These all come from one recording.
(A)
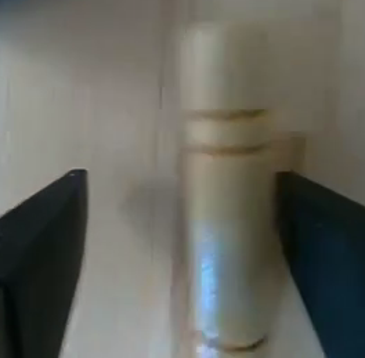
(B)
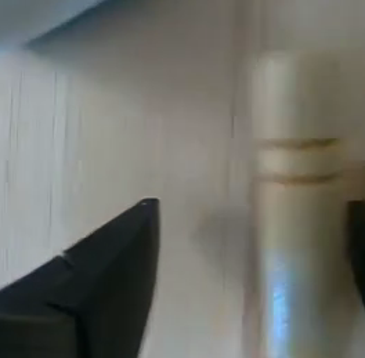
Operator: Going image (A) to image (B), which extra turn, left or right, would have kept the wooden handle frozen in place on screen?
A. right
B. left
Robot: A
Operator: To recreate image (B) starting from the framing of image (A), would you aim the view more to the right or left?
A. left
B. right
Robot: A
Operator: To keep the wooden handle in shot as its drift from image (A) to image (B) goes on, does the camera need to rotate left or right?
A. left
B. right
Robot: B
